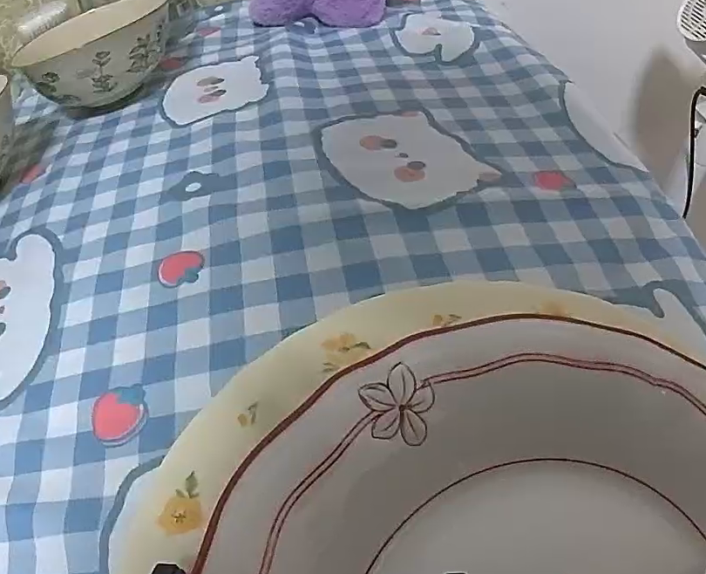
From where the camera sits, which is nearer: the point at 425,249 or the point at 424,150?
the point at 425,249

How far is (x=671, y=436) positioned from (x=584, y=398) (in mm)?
29

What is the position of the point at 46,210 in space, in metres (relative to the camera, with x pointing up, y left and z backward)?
(0.058, 0.184, -0.292)

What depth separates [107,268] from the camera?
0.25 meters

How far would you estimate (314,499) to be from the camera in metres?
0.12

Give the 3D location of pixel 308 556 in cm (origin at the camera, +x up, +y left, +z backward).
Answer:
(-6.0, 1.0, -10.8)

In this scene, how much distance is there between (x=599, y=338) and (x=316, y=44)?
14.19 inches

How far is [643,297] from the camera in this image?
0.713 feet

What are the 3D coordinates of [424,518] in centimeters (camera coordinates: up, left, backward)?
(-5.6, -1.8, -12.3)

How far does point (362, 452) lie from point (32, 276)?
22.1 centimetres

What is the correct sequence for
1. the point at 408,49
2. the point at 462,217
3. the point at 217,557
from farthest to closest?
1. the point at 408,49
2. the point at 462,217
3. the point at 217,557

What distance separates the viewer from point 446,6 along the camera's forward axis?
0.47 m

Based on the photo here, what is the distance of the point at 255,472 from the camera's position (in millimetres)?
117

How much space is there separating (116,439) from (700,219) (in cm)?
101.3

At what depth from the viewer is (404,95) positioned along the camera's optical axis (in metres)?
0.34

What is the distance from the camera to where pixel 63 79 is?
0.32 metres

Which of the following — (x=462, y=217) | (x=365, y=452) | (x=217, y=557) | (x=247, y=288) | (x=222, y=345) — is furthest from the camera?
(x=462, y=217)

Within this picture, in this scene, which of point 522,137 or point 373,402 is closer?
point 373,402

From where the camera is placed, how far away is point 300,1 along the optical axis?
0.43 meters

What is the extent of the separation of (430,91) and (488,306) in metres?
0.23

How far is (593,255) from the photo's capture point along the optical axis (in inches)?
9.23

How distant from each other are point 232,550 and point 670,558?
0.12 m

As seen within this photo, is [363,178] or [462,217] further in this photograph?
[363,178]
